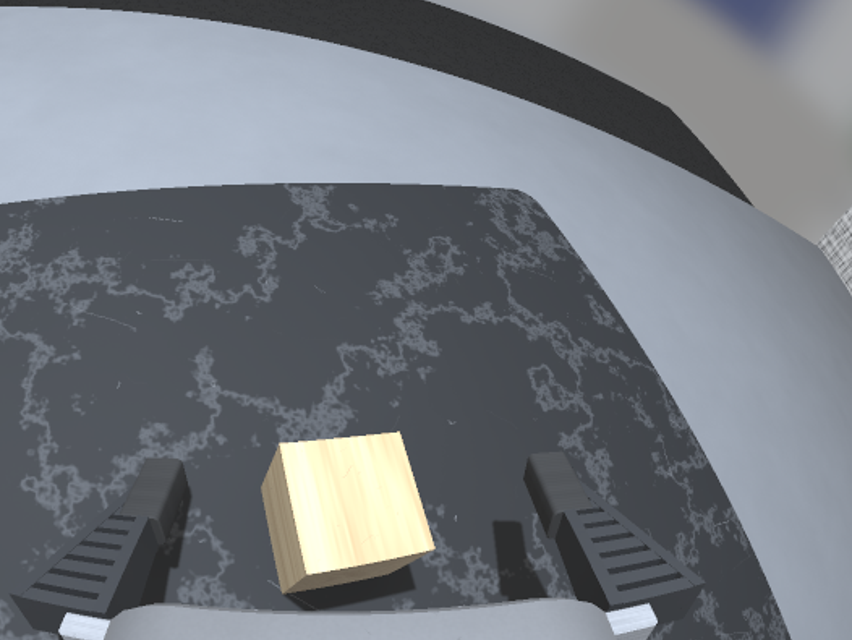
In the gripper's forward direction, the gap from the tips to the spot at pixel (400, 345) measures 76 mm.
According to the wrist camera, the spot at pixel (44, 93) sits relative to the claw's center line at 121 mm up.
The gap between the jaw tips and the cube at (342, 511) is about 17 mm.
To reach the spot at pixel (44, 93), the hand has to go left.
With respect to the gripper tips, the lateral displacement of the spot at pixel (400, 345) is 19 mm to the right.
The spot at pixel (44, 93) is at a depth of 239 mm.
